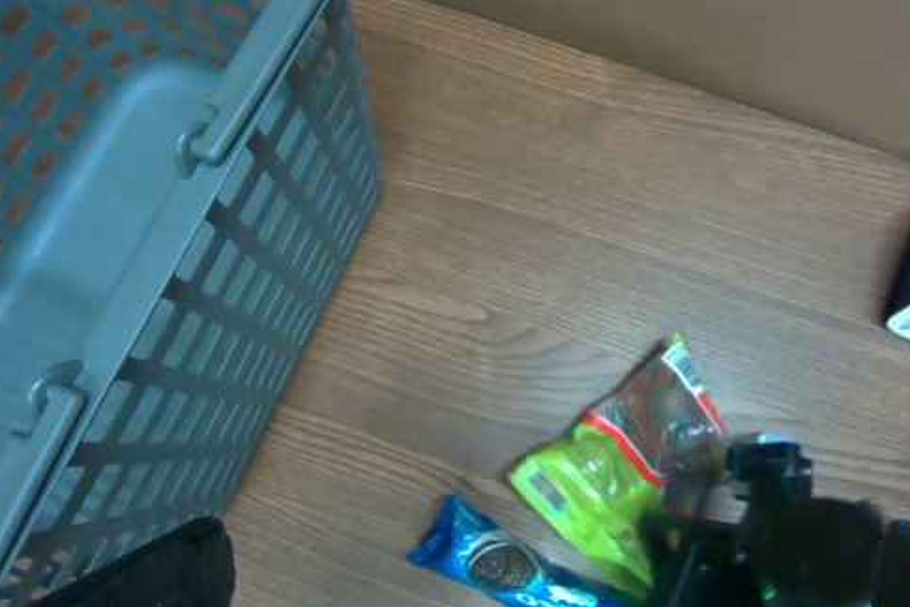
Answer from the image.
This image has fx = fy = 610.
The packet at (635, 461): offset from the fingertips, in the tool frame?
2.6 inches to the right; 7.8 inches down; 11.1 inches forward

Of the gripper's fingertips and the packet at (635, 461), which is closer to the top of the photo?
the packet at (635, 461)

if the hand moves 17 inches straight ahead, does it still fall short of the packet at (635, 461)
nope

